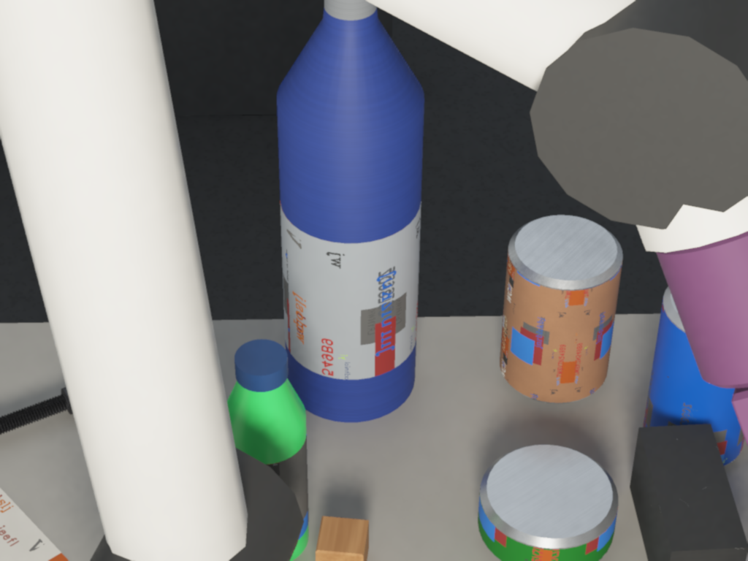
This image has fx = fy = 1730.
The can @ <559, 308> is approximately 7.3 centimetres in width.
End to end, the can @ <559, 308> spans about 12.6 centimetres.
